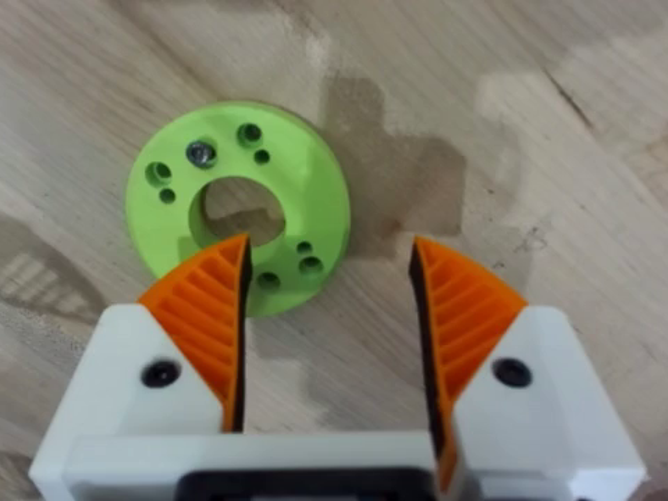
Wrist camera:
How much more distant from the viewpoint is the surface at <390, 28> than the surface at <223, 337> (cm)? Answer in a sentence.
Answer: The distance from the camera to the surface at <390, 28> exceeds that to the surface at <223, 337> by 2.7 cm.
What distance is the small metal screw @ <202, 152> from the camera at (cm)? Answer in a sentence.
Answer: Looking through the camera, the small metal screw @ <202, 152> is about 18.7 cm away.
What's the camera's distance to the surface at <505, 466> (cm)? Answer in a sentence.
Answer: The surface at <505, 466> lies at roughly 11.2 cm from the camera.
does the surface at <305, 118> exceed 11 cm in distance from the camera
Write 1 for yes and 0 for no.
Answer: 1
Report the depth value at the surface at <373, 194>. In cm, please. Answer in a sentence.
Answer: The estimated depth of the surface at <373, 194> from the camera is 21.6 cm.
